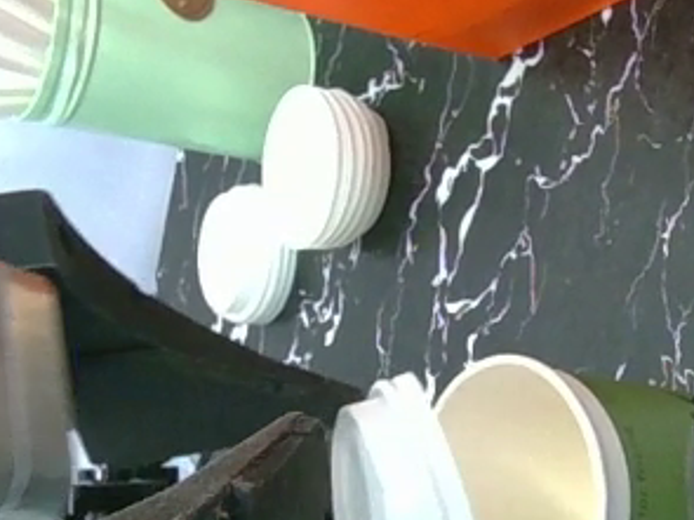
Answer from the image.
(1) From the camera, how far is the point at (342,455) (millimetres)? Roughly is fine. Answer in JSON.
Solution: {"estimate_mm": 294}
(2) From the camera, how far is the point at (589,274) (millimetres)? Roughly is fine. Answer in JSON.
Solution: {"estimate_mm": 442}
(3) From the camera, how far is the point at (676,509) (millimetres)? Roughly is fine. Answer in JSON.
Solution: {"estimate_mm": 304}
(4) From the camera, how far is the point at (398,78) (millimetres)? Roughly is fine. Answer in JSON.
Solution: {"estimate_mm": 588}
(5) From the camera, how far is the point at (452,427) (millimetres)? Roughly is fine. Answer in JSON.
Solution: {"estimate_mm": 320}
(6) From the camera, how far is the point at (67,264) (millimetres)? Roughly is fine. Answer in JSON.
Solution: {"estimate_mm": 230}
